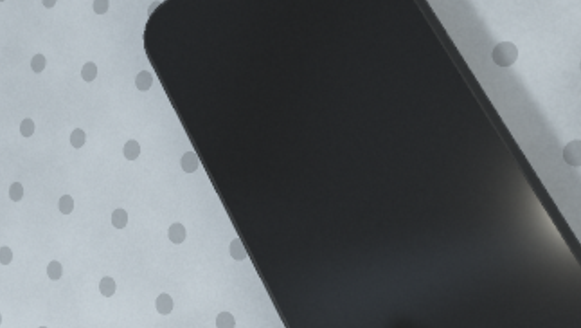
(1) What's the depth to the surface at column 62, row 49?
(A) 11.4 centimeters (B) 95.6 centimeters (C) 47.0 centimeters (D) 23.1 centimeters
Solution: D
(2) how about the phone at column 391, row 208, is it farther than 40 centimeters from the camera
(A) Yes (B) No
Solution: B
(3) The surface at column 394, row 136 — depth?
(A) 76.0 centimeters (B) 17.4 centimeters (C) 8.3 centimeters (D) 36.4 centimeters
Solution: B
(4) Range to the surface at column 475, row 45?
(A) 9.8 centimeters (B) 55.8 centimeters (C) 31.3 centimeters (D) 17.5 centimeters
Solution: D
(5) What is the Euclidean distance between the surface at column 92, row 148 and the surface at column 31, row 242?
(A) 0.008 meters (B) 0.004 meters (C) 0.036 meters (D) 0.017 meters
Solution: C
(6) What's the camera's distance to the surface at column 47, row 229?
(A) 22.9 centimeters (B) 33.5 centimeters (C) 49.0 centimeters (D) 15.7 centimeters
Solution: A
